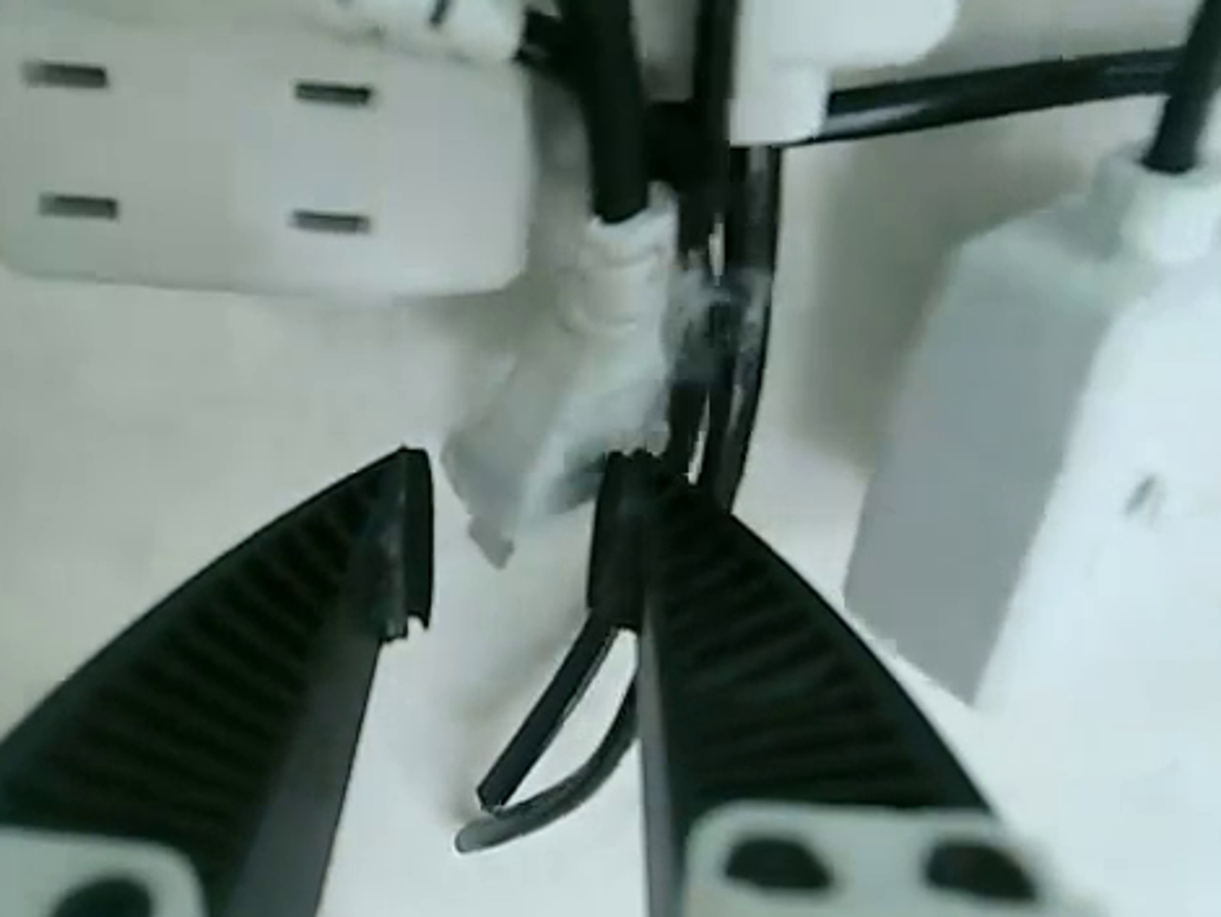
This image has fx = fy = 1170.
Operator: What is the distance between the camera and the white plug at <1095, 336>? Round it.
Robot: It's about 10 cm away.
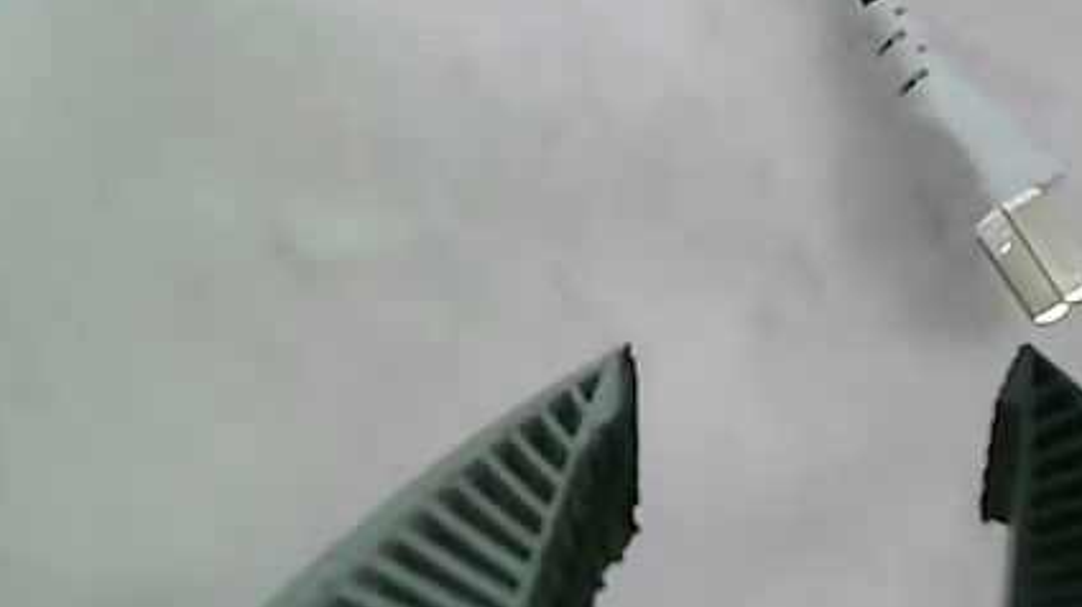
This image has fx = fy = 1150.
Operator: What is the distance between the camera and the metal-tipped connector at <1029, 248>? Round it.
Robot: It's about 16 cm away.
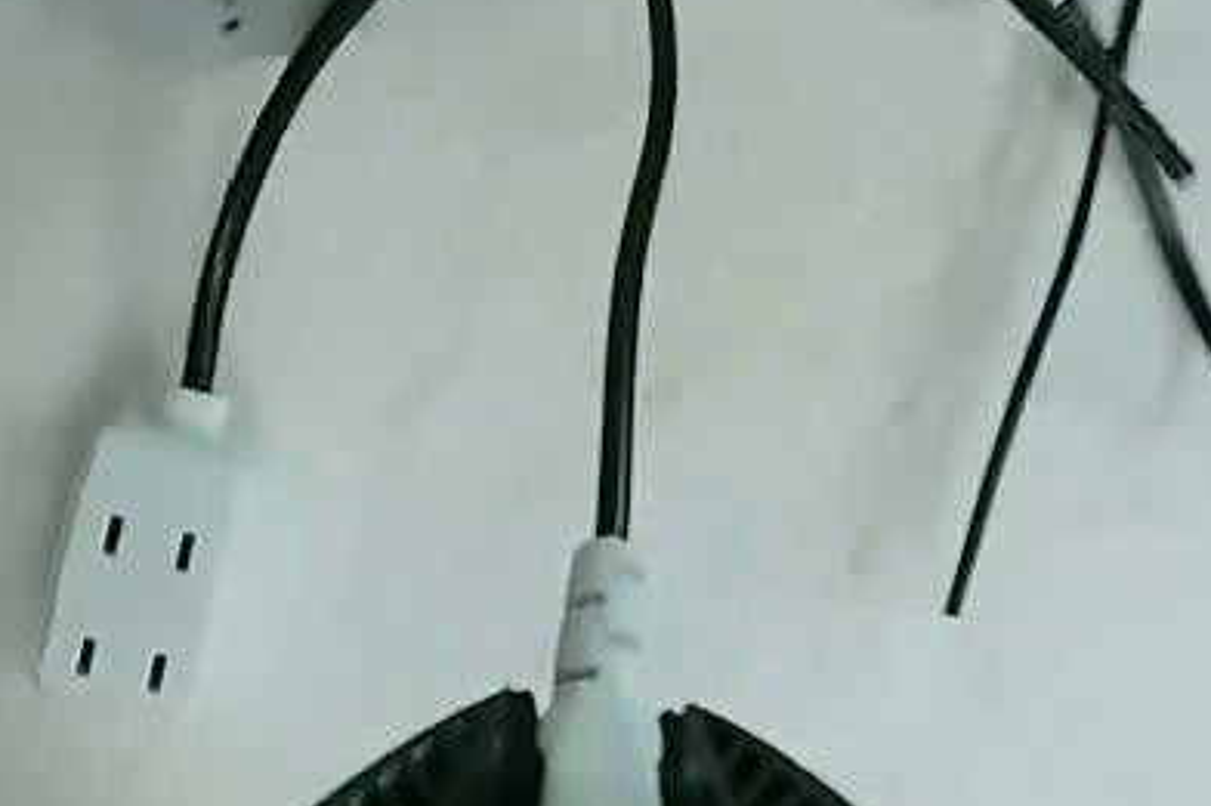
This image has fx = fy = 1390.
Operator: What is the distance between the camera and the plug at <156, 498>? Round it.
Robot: It's about 25 cm away.
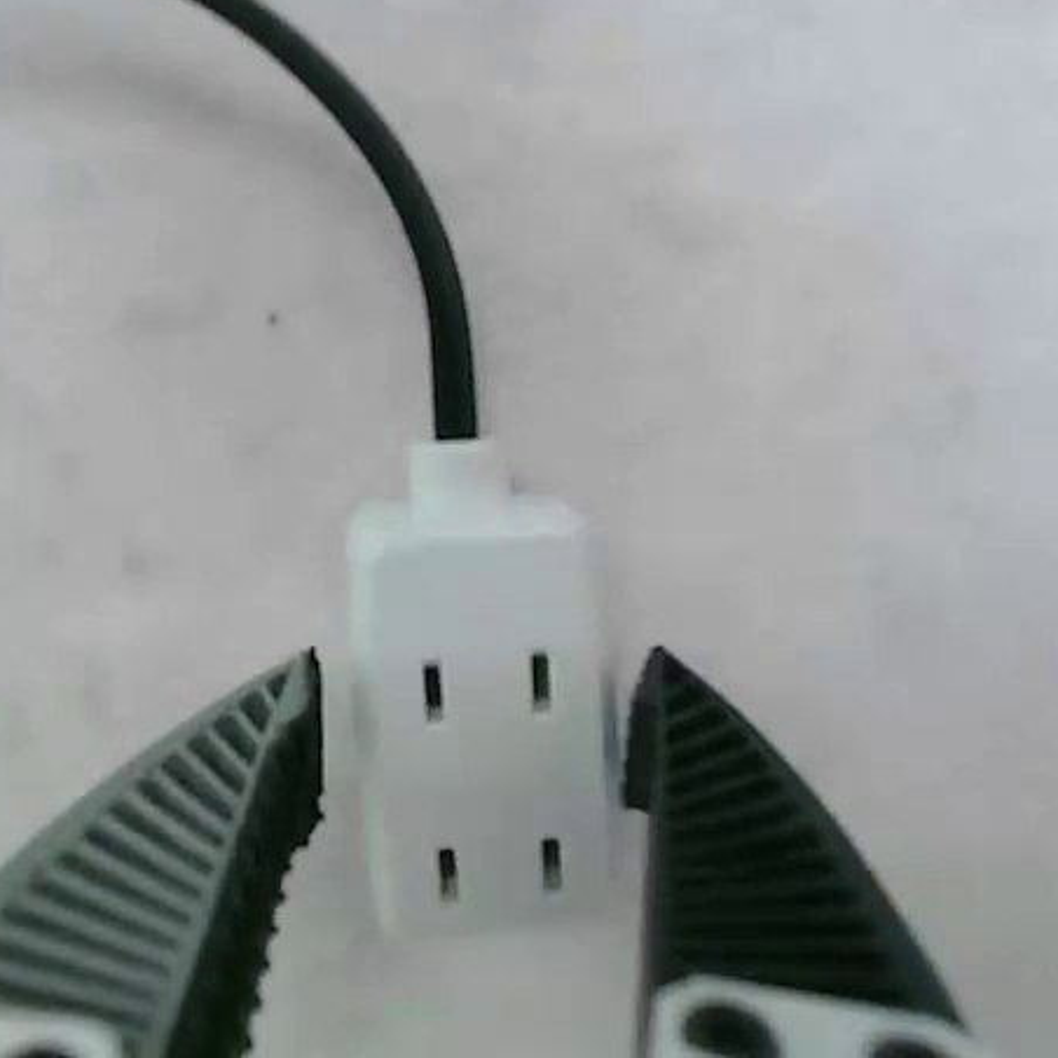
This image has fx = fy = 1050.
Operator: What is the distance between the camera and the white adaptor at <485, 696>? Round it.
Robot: It's about 12 cm away.
